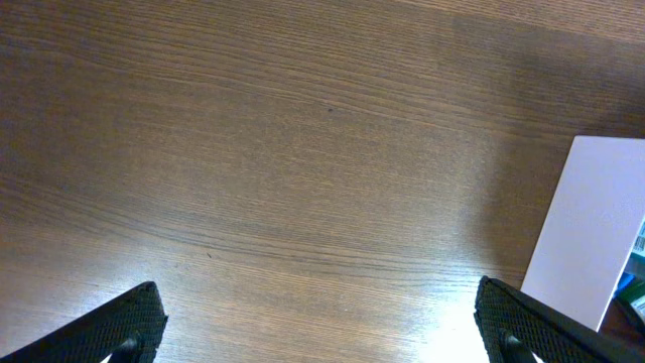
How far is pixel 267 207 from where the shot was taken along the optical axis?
0.335m

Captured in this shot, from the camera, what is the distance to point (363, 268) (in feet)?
1.133

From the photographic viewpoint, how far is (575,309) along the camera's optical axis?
271mm

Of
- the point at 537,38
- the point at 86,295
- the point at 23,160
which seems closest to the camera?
the point at 537,38

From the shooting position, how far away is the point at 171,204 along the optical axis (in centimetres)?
33.7

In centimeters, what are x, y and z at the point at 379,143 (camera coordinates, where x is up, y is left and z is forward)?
(3.8, -5.5, 32.2)

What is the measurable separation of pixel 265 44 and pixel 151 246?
23.9cm

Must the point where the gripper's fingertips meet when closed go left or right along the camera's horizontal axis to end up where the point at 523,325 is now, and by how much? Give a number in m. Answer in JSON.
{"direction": "right", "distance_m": 0.047}

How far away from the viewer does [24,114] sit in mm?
323

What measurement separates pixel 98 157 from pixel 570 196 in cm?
46.4

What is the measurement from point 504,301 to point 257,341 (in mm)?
340

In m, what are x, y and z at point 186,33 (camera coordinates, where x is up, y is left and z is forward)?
(0.140, 0.129, 0.307)

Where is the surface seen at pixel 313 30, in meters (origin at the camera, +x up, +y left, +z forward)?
(0.141, 0.009, 0.305)

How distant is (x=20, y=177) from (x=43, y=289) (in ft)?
0.412

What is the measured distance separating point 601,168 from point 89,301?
0.525m

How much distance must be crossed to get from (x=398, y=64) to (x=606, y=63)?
0.194 meters

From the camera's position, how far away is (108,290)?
14.04 inches

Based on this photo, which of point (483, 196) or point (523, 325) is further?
point (483, 196)

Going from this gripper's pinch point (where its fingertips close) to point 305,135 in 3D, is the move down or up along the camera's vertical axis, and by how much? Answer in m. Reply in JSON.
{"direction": "up", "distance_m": 0.079}

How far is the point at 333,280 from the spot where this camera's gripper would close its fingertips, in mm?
263

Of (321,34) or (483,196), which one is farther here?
(483,196)

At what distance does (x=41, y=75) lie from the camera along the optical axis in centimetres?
31.6

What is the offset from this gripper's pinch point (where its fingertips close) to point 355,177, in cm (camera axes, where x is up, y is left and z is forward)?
(3.8, -3.2, 23.3)

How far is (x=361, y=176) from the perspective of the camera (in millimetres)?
328

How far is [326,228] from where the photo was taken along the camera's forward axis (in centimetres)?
33.8

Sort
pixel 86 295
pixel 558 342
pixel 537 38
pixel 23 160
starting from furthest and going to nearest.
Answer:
pixel 86 295
pixel 23 160
pixel 537 38
pixel 558 342

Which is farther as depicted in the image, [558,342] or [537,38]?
[537,38]
